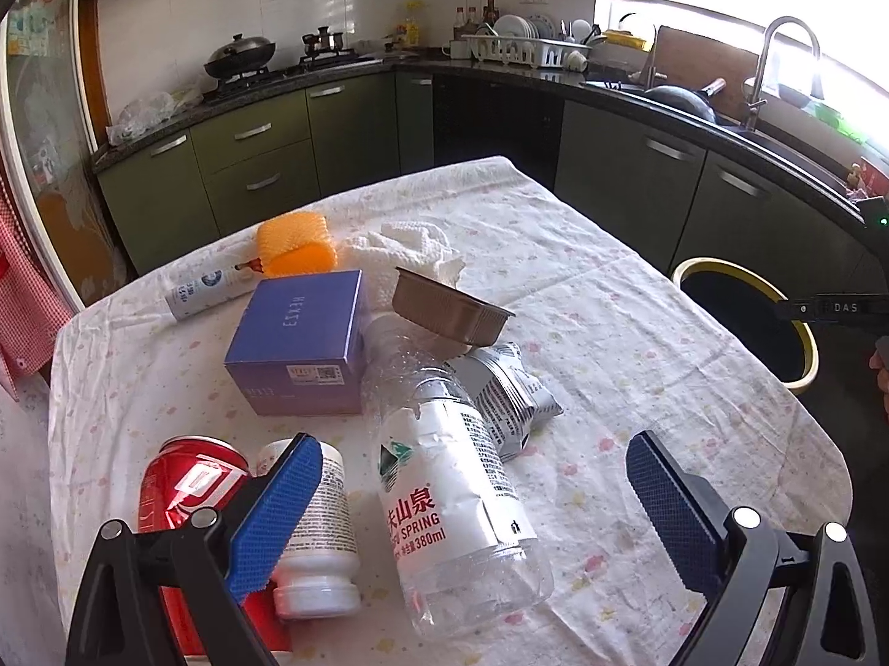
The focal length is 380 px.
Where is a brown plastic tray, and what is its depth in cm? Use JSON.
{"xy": [434, 305], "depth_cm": 22.1}
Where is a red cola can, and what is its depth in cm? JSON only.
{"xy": [195, 471], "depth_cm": 12.6}
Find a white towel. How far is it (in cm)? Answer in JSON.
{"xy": [423, 252], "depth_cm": 31.6}
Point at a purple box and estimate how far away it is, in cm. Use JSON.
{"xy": [294, 358], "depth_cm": 18.2}
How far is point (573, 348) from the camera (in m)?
0.26
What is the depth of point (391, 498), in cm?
13.6
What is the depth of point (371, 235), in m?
0.34
